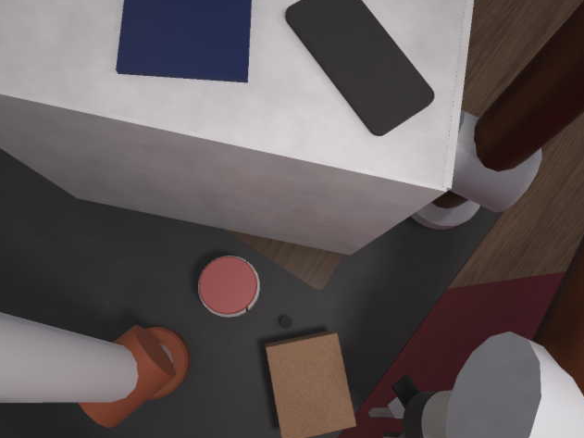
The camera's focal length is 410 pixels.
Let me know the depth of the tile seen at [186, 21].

35.5 centimetres

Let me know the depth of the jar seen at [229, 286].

56.4 centimetres

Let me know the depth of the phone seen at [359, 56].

35.8 centimetres

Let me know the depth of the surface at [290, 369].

57.2 centimetres

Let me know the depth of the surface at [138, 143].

37.9 centimetres

